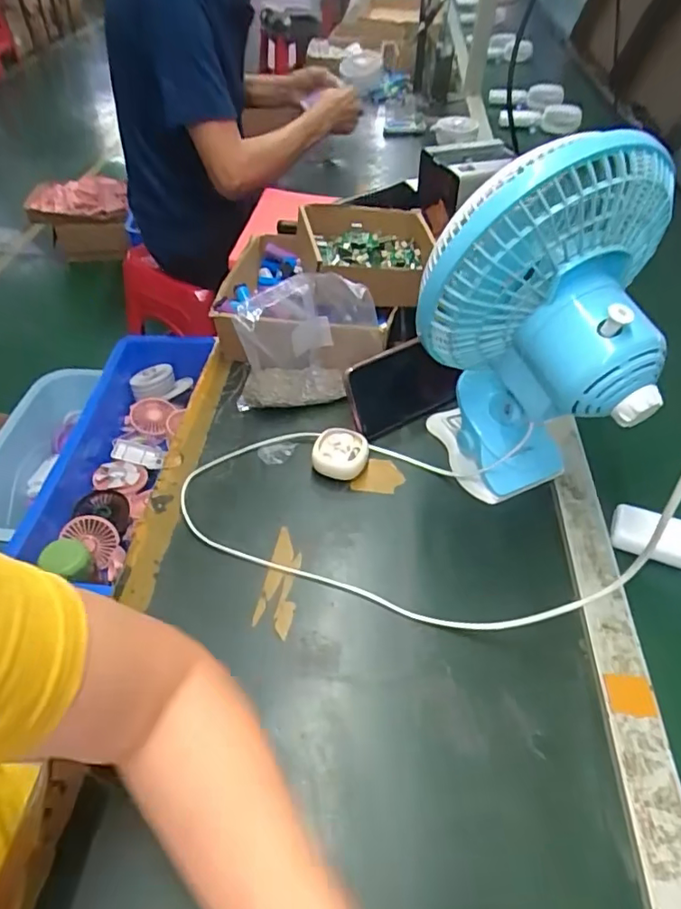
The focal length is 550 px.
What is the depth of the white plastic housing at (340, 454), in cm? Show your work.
Edges: (311, 455), (369, 455)
Physical size: about 6.1 cm
Size in pixels = 369 - 311 = 58 px
Depth = focal length * physical size / size in pixels = 550 * 6.1 / 58 = 57.8 cm
